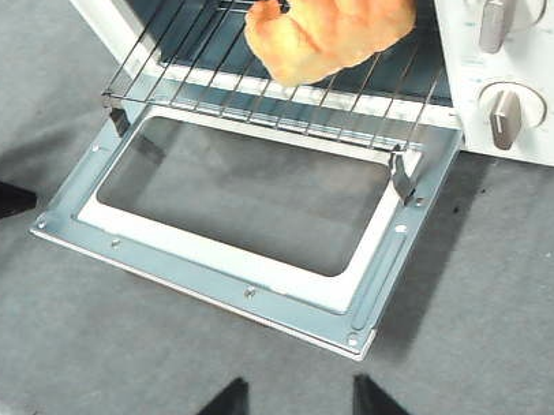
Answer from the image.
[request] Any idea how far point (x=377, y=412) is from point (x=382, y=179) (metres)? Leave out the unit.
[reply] 0.357
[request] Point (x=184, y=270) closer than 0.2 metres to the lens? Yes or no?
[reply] no
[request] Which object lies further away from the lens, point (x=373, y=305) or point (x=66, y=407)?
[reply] point (x=66, y=407)
